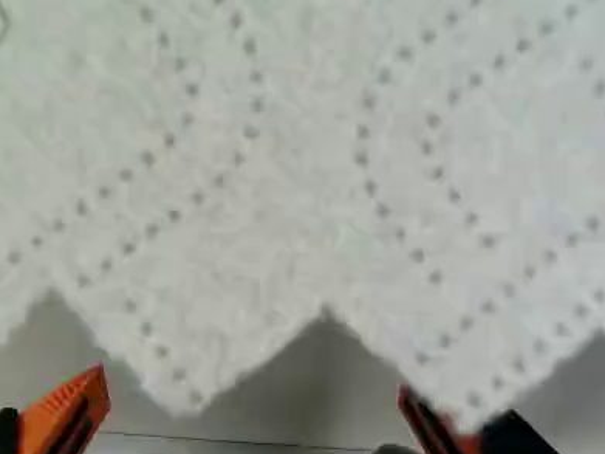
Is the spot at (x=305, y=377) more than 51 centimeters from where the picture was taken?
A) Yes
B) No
B
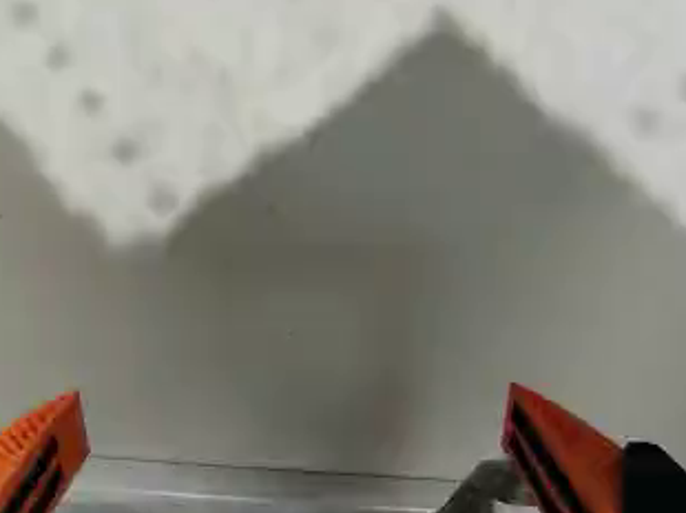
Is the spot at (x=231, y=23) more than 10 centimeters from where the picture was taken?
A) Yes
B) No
A
